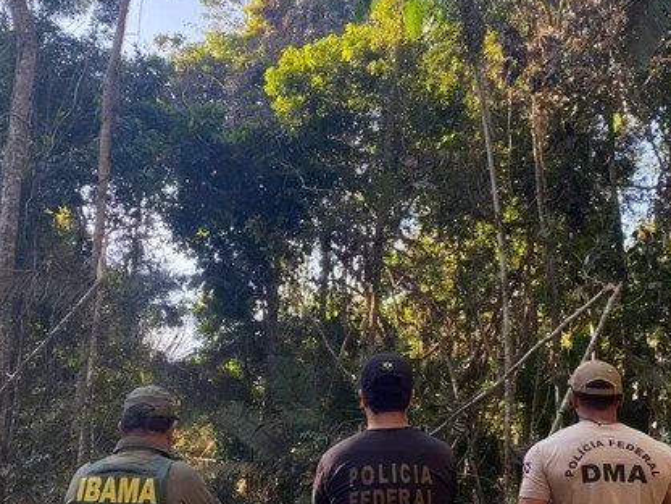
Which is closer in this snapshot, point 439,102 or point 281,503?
point 281,503

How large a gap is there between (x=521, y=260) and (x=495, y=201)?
54.0 inches

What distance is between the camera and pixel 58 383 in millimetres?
15430

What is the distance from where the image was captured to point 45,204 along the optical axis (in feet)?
55.4

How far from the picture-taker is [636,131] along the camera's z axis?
12720 millimetres

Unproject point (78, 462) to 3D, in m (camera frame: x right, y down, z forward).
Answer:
(-3.87, 3.17, 12.42)

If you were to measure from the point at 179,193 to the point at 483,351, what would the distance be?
7687 millimetres

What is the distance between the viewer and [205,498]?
302 cm

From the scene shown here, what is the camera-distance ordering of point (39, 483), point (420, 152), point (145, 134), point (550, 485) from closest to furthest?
1. point (550, 485)
2. point (39, 483)
3. point (420, 152)
4. point (145, 134)

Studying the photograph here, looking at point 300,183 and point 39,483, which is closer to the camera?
point 39,483

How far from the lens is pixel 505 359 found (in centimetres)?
1131

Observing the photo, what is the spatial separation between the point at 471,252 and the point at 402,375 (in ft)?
34.9

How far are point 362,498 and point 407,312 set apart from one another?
11860 millimetres

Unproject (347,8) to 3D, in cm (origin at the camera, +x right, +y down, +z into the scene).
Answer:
(29, -557, 1996)

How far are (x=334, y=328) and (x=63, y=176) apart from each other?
620 centimetres

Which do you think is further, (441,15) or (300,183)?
(300,183)

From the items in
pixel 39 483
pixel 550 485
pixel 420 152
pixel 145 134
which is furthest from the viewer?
pixel 145 134

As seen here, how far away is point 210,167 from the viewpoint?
17.2 meters

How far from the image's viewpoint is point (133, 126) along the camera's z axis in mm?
17254

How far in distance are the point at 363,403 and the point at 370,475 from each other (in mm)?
338

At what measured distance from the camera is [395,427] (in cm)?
291

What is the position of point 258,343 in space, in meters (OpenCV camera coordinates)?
(-1.57, 1.89, 17.17)

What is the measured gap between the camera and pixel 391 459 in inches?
110
